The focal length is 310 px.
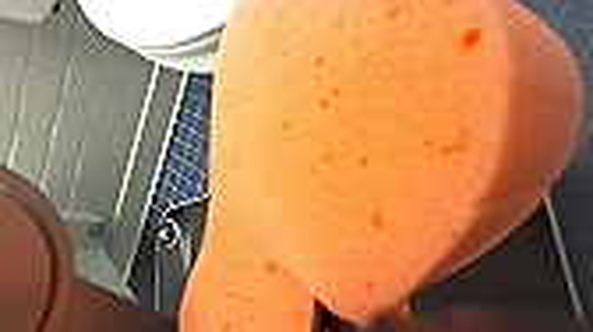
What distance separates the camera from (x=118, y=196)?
1.062m

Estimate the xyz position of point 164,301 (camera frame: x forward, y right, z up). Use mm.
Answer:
(616, -249, -267)

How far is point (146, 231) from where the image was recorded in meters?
1.163

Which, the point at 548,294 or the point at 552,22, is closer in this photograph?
the point at 548,294

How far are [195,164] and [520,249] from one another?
89.7cm

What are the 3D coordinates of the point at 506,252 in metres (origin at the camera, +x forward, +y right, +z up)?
(0.320, 0.228, -0.088)

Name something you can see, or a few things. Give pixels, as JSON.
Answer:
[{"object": "sponge", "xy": [379, 160]}]

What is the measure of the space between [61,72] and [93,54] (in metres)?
0.091

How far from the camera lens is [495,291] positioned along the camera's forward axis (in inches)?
12.65

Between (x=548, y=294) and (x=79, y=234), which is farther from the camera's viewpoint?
(x=79, y=234)

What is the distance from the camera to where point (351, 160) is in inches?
2.75

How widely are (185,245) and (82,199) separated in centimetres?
56.9

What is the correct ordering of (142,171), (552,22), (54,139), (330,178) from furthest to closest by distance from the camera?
1. (142,171)
2. (54,139)
3. (552,22)
4. (330,178)

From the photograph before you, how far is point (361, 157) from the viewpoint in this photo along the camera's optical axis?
6.9 cm

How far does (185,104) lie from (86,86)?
29.6 centimetres

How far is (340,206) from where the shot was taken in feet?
0.240

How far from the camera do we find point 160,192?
44.04 inches

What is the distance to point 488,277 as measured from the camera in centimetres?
32.6
